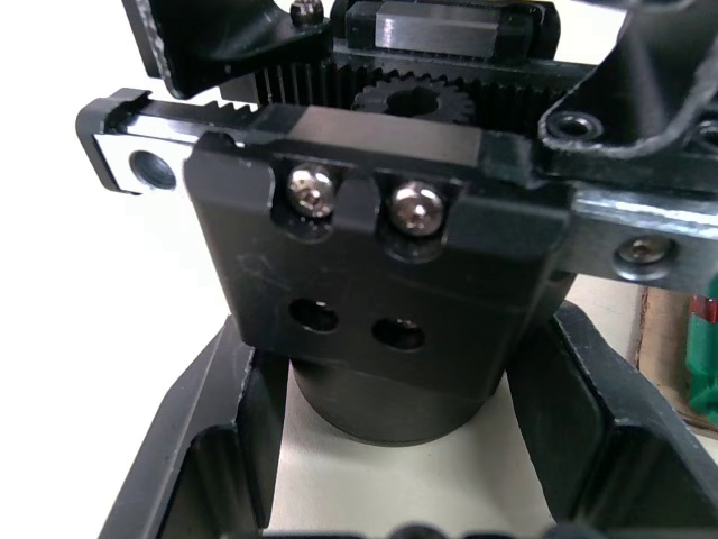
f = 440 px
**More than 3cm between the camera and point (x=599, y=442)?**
Yep.

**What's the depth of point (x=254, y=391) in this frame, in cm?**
Looking through the camera, point (x=254, y=391) is about 6.3cm away.

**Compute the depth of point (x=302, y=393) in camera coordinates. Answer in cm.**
Relative to the camera, point (x=302, y=393) sits at a depth of 9.0cm.

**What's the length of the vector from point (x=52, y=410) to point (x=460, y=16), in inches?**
The estimated distance from point (x=460, y=16) to point (x=52, y=410) is 4.2in.

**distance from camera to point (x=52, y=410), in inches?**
From the viewpoint of this photo, point (x=52, y=410) is 3.6in away.

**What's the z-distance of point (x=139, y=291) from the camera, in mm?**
The distance between the lens and point (x=139, y=291) is 113mm.

